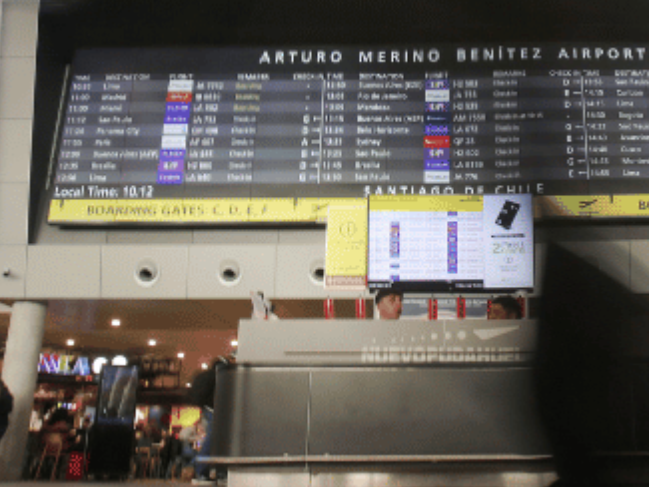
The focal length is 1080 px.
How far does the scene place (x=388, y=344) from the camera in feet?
22.3

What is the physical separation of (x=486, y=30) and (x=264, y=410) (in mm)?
5117

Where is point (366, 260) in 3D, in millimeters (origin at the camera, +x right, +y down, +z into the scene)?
(410, 149, 10214)

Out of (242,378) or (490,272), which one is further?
(490,272)

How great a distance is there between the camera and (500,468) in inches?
259

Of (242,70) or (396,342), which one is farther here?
(242,70)

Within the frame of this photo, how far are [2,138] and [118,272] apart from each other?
185 cm

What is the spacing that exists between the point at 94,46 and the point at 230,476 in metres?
6.15

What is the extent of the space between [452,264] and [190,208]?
2.71 m

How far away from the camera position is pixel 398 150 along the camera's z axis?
10815mm

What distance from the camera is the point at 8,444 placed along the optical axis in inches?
428

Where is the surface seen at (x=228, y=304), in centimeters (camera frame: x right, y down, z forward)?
(-101, 64, 1219)

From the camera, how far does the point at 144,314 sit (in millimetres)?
13632

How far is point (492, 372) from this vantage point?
6.71 metres

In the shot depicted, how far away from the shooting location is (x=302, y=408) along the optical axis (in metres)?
6.86

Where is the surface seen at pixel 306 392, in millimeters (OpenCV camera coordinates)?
(-91, 906, 6870)

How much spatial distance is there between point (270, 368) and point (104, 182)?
190 inches

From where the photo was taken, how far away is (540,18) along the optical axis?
35.9 feet

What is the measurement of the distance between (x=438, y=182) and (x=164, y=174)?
2753 millimetres

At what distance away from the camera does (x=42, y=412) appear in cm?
2117
